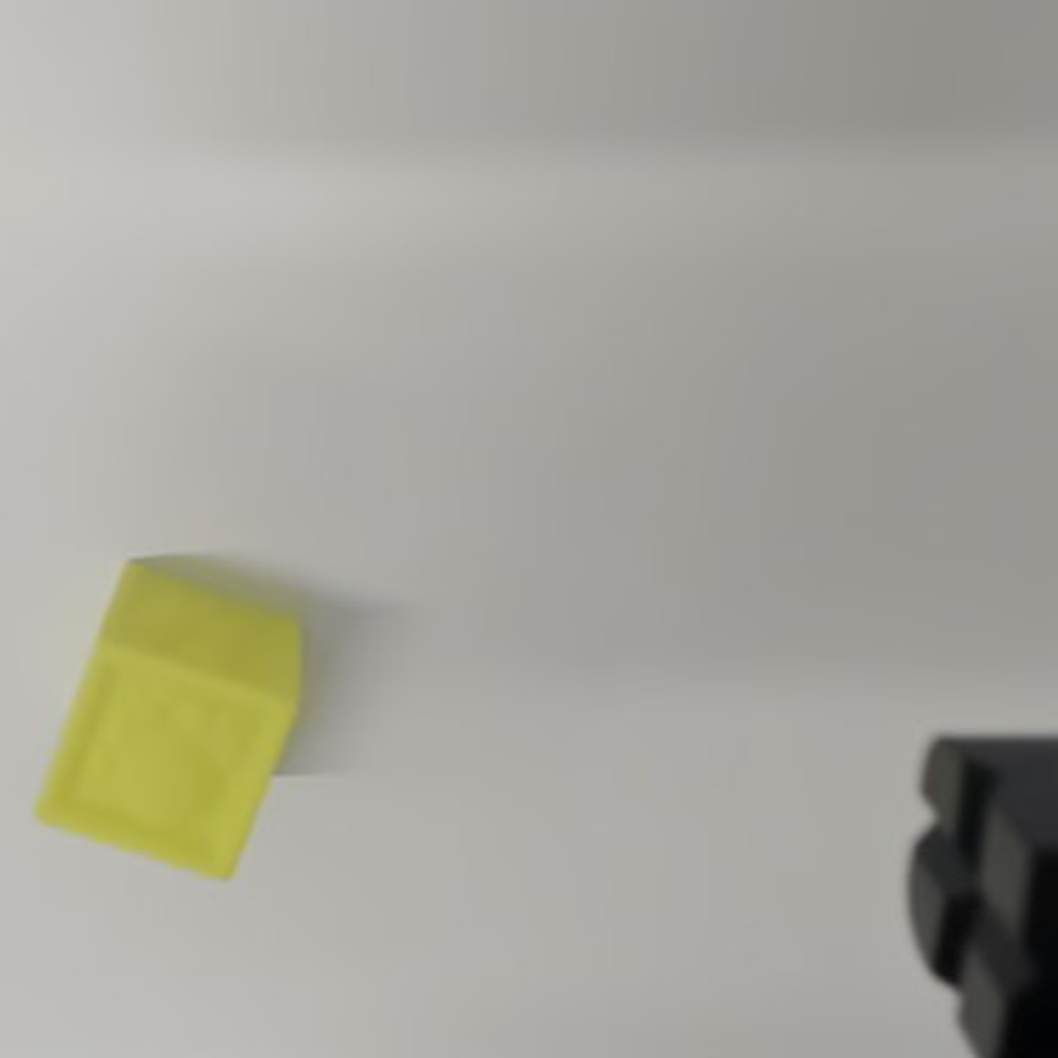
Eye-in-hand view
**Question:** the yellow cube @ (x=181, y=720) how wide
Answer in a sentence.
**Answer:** My estimate is 5.3 cm.

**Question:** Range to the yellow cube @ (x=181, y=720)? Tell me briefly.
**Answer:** Depth: 36.6 cm.

